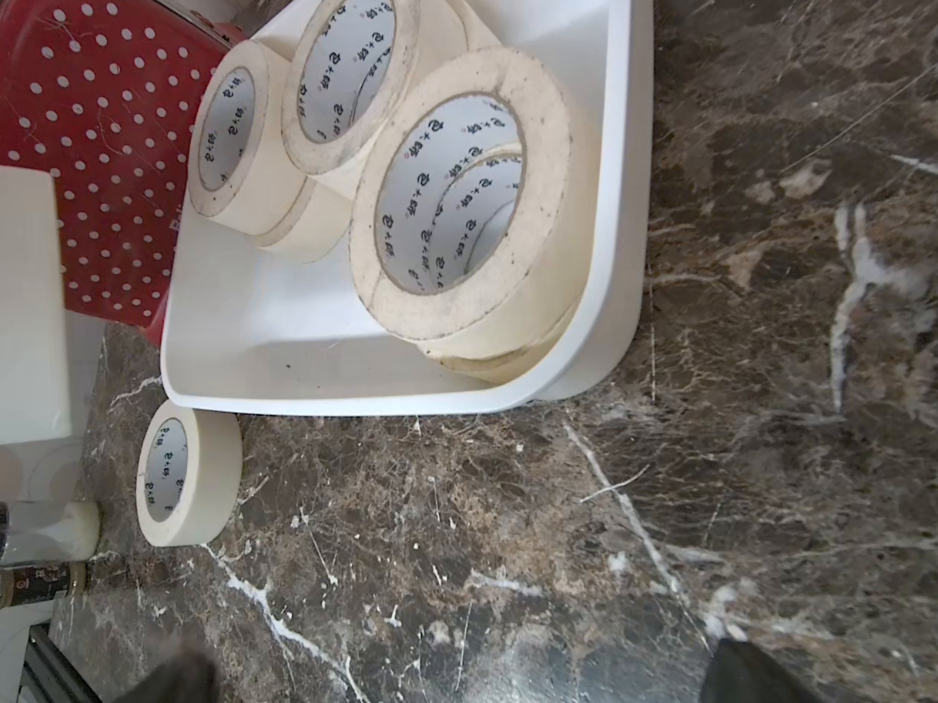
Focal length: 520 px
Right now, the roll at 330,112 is 31.0 cm from the gripper tips.
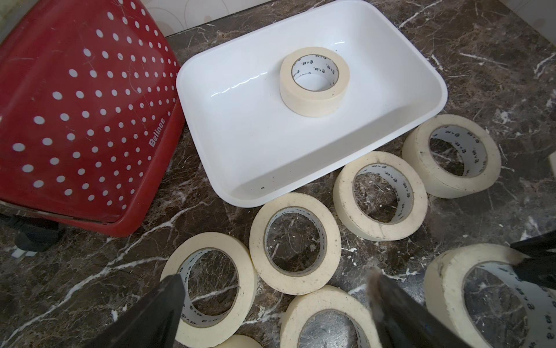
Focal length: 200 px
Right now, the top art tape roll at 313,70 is 36.5 cm from the gripper tips.
